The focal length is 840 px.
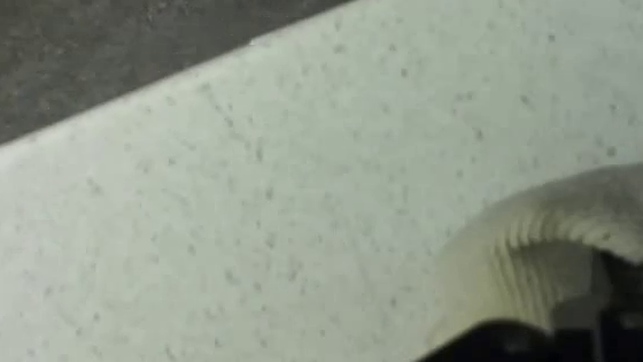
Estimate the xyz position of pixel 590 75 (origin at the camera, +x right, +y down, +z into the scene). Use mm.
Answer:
(78, -31, 236)

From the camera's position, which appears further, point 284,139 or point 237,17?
point 237,17

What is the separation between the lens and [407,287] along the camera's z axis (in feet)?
0.855

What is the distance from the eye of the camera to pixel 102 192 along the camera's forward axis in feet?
0.912

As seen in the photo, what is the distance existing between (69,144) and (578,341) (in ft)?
0.637

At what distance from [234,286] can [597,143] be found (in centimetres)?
12.1

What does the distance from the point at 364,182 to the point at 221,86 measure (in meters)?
0.051

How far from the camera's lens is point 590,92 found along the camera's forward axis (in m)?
0.236

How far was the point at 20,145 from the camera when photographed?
0.282 m

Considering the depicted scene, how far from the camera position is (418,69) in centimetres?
24.7

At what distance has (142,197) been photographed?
0.903ft

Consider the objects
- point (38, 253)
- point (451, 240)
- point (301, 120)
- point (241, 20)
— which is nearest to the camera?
point (451, 240)

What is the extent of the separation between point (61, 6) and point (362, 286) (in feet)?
3.504

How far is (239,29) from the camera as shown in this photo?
3.855ft

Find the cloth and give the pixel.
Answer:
(581, 209)

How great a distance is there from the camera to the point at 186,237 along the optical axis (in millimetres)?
274

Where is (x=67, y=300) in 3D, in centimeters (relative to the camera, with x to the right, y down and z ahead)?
(-7.9, 3.8, 28.8)

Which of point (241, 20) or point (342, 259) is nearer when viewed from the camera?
point (342, 259)
